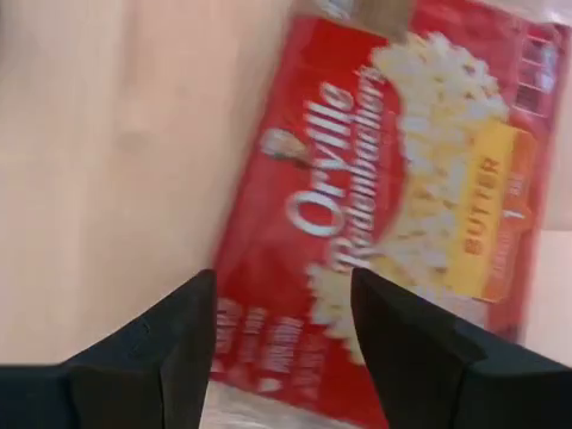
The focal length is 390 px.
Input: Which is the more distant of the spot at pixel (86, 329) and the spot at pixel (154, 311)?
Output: the spot at pixel (86, 329)
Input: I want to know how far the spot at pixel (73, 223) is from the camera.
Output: around 0.131 m
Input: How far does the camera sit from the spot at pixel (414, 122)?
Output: around 0.136 m
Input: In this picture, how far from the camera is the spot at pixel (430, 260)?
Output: around 0.128 m
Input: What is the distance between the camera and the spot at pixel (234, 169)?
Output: around 0.140 m
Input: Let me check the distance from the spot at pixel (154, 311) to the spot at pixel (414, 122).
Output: around 0.106 m
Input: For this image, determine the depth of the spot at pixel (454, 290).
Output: around 0.127 m
